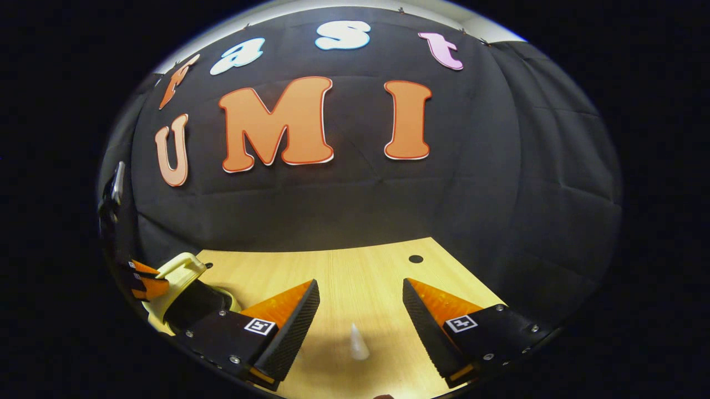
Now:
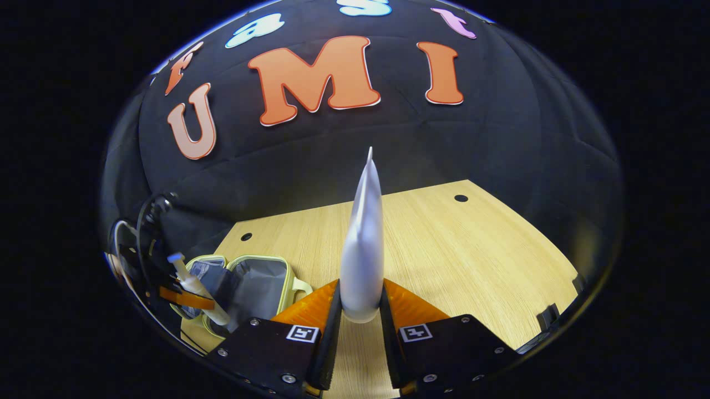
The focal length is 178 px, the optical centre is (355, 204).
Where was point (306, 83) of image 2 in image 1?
[263, 133]
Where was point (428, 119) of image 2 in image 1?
[386, 177]
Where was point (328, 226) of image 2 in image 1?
[276, 273]
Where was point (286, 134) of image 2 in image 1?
[244, 182]
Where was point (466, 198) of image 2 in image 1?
[421, 259]
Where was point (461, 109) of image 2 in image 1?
[425, 164]
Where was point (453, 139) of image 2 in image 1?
[414, 196]
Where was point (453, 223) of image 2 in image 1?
[397, 286]
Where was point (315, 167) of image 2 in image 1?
[269, 217]
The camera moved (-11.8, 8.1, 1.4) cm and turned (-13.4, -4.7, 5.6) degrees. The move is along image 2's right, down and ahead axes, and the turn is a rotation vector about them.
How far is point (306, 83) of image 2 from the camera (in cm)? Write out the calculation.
Same point in image 1: (263, 133)
Lens distortion: too large to triangulate
Depth by eye ≈ 37.7 cm
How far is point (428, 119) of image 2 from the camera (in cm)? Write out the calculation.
Same point in image 1: (386, 177)
Lens distortion: too large to triangulate
Depth by eye ≈ 50.0 cm
